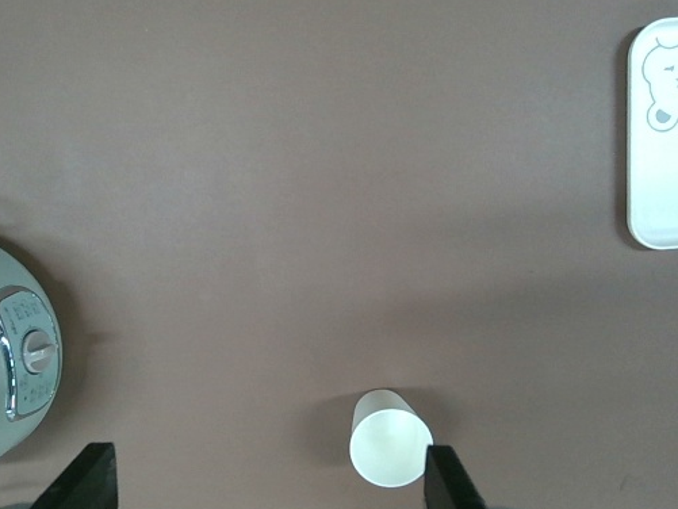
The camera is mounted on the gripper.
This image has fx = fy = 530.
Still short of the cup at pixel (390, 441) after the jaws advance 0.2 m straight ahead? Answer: Yes
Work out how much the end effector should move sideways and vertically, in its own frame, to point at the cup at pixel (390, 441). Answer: To center the cup at pixel (390, 441) on the tool axis, the gripper moves 90 mm right and 119 mm down.
